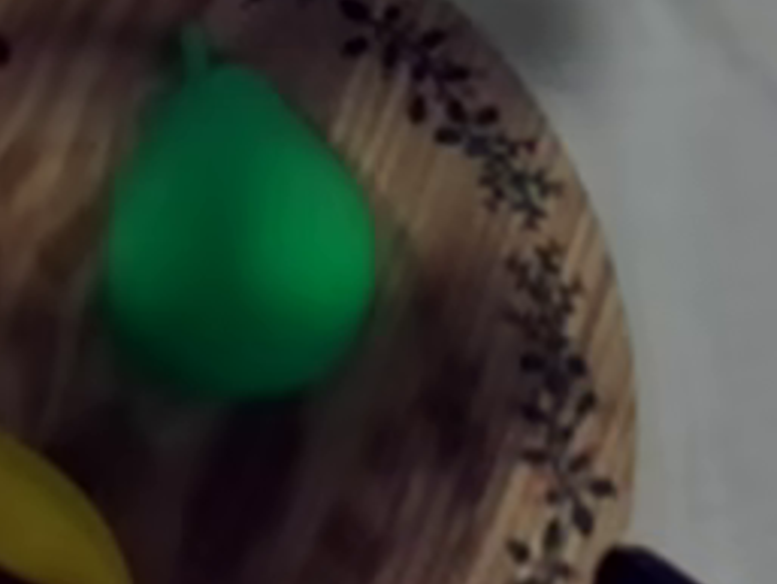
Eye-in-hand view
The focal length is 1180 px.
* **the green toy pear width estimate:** 6.1cm
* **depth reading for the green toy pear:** 24.7cm
